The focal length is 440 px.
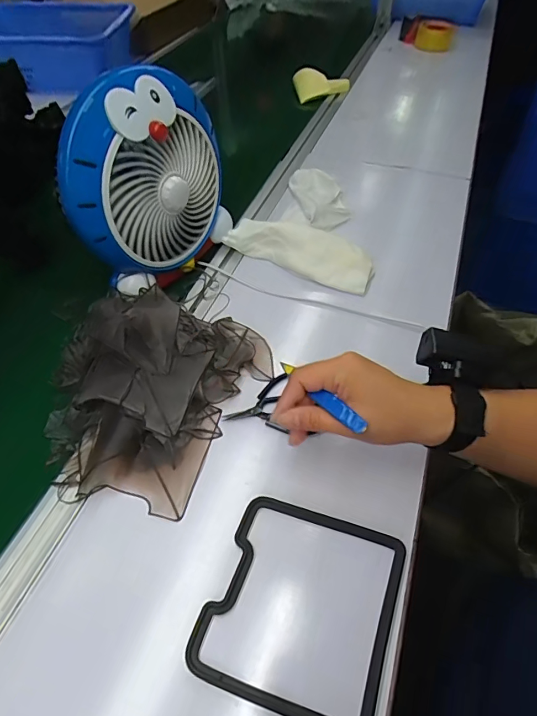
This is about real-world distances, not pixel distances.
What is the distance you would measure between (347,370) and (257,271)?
0.307 meters

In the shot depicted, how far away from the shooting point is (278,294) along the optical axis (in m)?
0.588

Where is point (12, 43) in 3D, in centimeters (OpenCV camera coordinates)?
(-54.3, -66.9, 93.3)

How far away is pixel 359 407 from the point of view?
1.144 ft

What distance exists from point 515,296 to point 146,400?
142.8cm

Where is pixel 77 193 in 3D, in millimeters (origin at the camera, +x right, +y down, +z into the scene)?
(-200, -172, 458)

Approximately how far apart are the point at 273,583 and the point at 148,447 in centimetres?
17.5

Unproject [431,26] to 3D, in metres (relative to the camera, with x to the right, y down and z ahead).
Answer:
(0.432, -0.877, 1.160)

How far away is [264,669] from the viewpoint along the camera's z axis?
0.334 metres

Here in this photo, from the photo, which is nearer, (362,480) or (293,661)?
(293,661)

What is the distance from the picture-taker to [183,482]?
0.428 meters

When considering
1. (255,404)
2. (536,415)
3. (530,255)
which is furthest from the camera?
(530,255)

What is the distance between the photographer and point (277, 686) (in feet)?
1.071

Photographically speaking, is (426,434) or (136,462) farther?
(136,462)

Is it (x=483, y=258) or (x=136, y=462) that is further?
(x=483, y=258)

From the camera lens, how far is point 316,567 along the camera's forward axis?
38.0cm

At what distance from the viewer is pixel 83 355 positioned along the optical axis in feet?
1.636

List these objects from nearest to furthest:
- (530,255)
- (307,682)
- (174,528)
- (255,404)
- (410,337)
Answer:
(307,682) → (174,528) → (255,404) → (410,337) → (530,255)

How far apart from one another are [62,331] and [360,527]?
42.8cm

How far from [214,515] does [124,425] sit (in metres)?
0.126

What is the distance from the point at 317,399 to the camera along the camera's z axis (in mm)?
365

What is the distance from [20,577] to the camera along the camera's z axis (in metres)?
0.377

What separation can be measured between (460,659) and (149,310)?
0.425 meters
